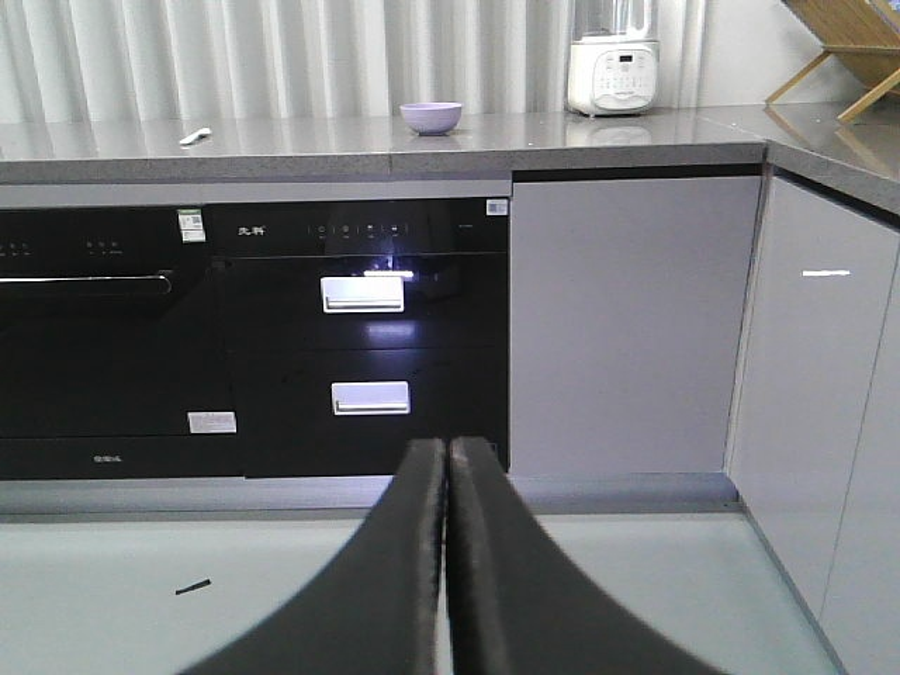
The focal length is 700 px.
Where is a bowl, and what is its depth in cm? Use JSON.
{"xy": [426, 118], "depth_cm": 142.3}
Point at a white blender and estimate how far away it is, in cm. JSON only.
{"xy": [613, 55], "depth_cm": 159.3}
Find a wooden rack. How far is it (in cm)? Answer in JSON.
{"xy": [854, 31], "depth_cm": 149.7}
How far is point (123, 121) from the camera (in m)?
1.843
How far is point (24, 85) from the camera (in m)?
1.893
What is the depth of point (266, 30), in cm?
181.0
